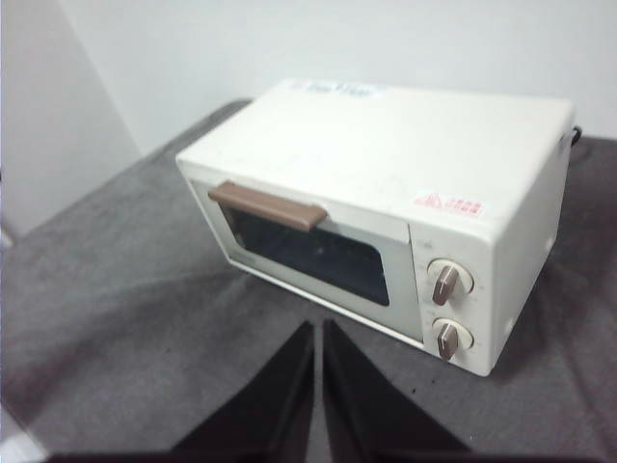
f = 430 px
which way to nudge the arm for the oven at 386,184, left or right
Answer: right
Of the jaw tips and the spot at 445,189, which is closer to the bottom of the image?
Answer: the jaw tips
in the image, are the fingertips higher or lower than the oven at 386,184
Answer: lower
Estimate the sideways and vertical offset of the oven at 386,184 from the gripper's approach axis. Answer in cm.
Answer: right 5.8 and down 2.3
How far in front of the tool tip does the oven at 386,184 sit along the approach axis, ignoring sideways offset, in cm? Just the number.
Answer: 24.7
